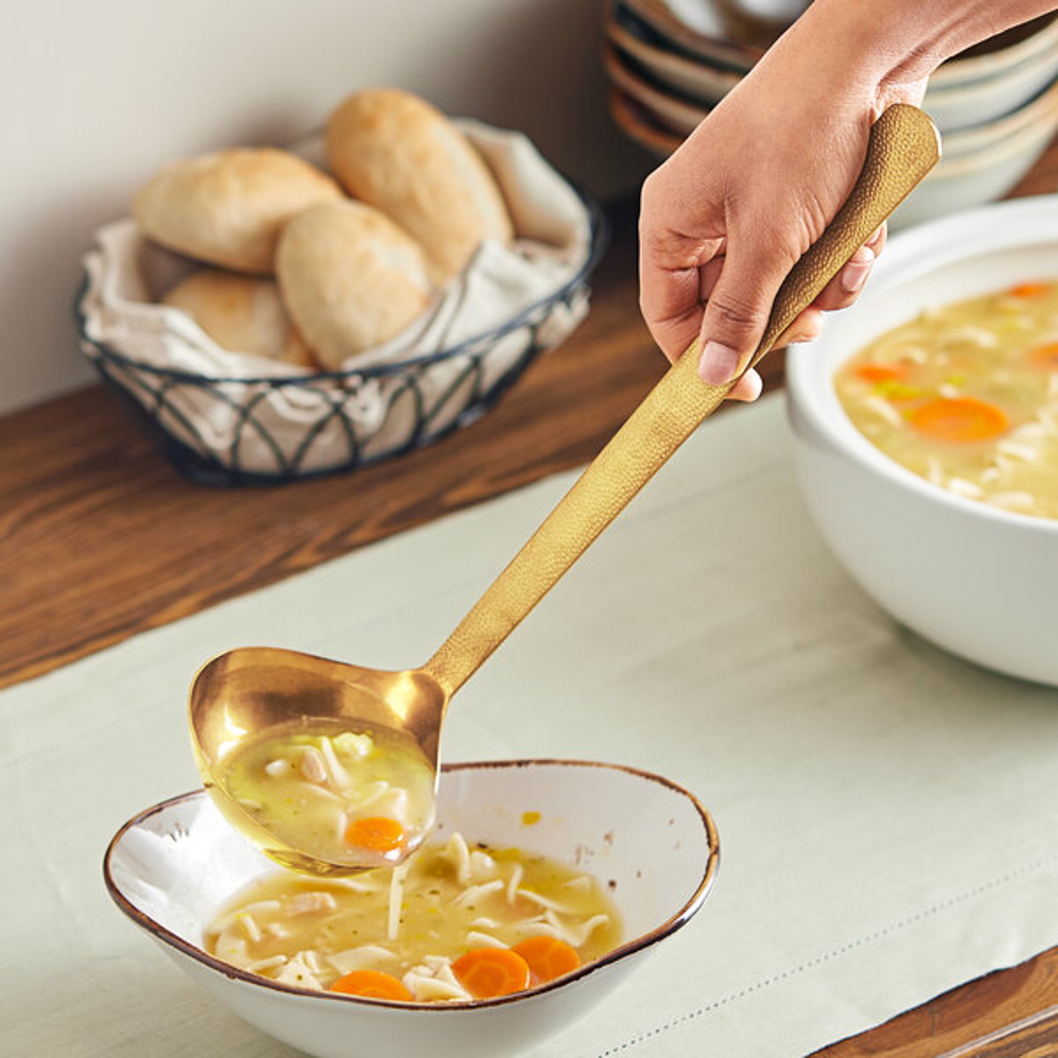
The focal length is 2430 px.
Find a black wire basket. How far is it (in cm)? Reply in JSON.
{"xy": [335, 399], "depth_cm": 117.4}
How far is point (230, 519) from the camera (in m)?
1.216
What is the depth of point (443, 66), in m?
1.392
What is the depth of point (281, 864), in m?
0.910
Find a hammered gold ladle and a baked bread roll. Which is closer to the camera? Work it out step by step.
Hammered gold ladle: pixel (551, 549), depth ≈ 91.7 cm
Baked bread roll: pixel (230, 205), depth ≈ 121.4 cm
Compare the depths: 91.7 < 121.4
Answer: hammered gold ladle
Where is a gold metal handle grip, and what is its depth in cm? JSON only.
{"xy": [683, 406], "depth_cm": 89.8}
